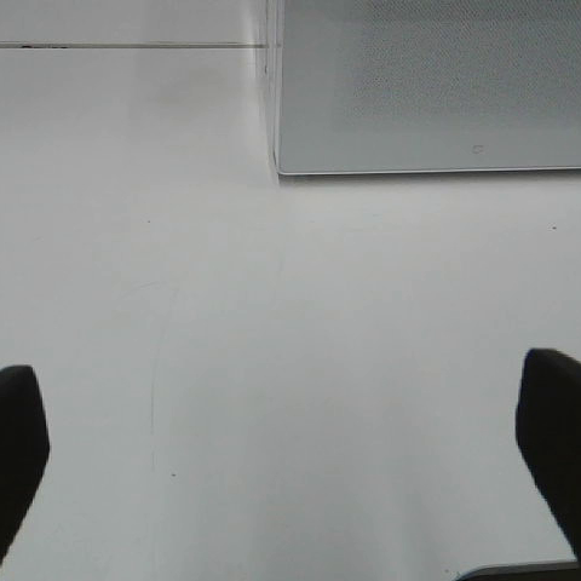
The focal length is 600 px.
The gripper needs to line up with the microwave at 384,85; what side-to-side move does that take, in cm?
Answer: 8.6 to the right
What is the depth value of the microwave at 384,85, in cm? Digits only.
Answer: 47.9
